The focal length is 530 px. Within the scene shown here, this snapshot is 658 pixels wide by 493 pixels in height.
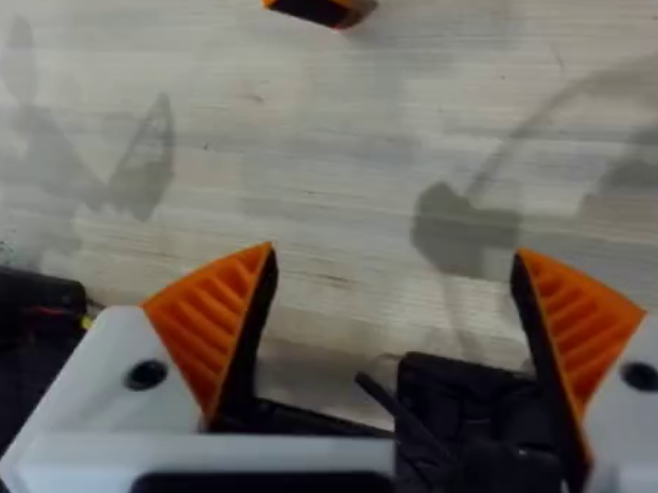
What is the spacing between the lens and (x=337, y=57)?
13.50 inches

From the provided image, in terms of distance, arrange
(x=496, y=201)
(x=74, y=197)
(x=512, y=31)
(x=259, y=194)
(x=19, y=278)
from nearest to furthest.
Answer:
1. (x=512, y=31)
2. (x=496, y=201)
3. (x=259, y=194)
4. (x=74, y=197)
5. (x=19, y=278)

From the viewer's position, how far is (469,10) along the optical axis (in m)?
0.302

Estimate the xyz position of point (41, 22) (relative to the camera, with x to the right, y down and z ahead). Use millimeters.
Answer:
(-225, -177, 437)

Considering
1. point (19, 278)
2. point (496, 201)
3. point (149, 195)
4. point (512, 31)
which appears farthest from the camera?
point (19, 278)

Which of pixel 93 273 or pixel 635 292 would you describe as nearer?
pixel 635 292

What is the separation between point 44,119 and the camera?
46.2cm

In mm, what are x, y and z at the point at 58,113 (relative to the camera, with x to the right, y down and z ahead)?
(-219, -109, 453)

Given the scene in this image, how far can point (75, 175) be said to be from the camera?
46.3 centimetres

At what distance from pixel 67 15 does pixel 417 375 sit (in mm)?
379

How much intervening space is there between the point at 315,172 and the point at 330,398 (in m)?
0.175

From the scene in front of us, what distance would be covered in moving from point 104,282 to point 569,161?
38.9 cm

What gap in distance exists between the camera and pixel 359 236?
0.368m

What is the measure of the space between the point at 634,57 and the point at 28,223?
496 mm

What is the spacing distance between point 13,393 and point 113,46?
1.188 ft

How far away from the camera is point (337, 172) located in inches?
14.31

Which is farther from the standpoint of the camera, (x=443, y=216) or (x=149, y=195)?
(x=149, y=195)

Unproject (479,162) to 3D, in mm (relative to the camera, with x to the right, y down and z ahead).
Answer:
(94, -52, 322)

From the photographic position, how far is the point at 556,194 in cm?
30.7

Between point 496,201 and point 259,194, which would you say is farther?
point 259,194

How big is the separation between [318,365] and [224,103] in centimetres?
20.6

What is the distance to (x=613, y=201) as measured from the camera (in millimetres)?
294

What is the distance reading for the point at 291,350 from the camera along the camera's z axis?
0.417 m
